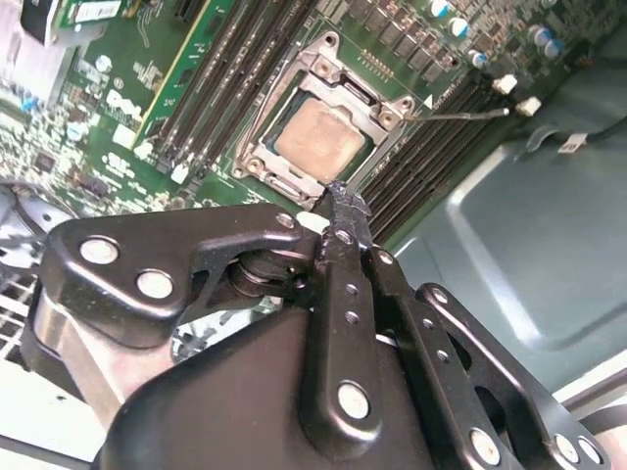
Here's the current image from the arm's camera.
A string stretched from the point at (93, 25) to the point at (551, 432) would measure 22 centimetres.
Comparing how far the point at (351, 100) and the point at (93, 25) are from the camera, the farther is the point at (351, 100).
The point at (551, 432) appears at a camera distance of 8 centimetres.
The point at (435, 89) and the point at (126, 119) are 18 centimetres apart.
